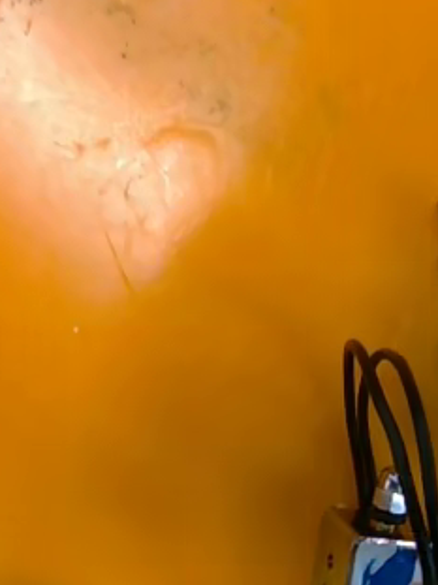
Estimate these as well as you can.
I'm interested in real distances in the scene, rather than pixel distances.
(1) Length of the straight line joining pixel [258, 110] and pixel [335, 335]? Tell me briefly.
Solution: About 4.1 cm, straight-line.
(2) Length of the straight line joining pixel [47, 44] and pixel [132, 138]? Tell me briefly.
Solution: About 2.3 cm, straight-line.
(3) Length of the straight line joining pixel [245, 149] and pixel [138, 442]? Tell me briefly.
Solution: About 5.5 cm, straight-line.
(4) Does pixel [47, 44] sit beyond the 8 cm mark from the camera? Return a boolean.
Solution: true
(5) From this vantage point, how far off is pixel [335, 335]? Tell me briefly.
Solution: The camera is 13.0 cm from pixel [335, 335].
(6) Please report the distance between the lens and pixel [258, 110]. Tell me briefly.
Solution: 12.9 cm from the camera.
